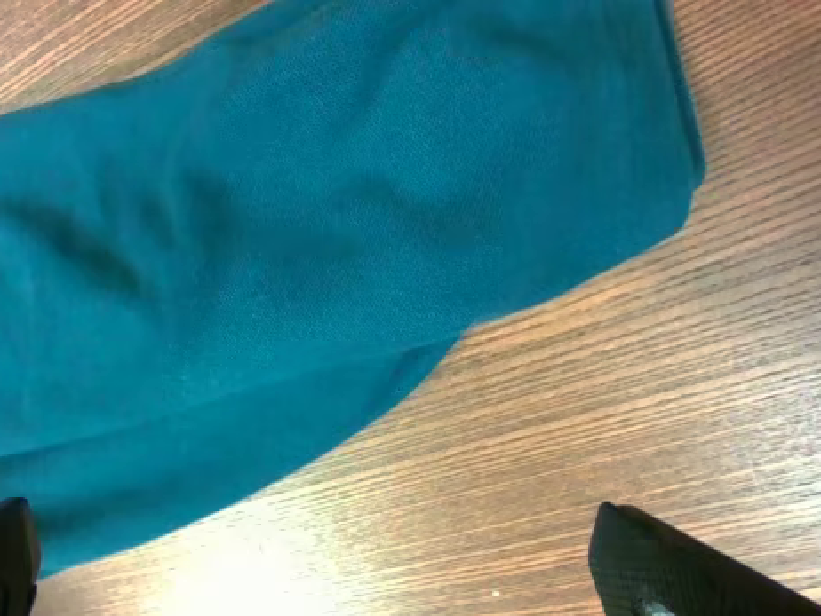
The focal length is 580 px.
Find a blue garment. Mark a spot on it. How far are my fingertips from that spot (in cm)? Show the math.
Where the fingertips would meet: at (325, 529), depth ≈ 9.5 cm
Blue garment: at (112, 299), depth ≈ 21.8 cm
Ahead = object depth - fingertip depth = 21.8 - 9.5 = 12.3 cm
Right of the fingertips ≈ -8.1 cm
Down from the fingertips ≈ -4.2 cm
Straight-line distance = sqrt(ahead^2 + right^2 + down^2) = sqrt(12.3^2 + (-8.1)^2 + (-4.2)^2) = 15.3 cm
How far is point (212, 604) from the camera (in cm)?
25.9
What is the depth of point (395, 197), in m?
0.191
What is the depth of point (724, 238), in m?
0.179
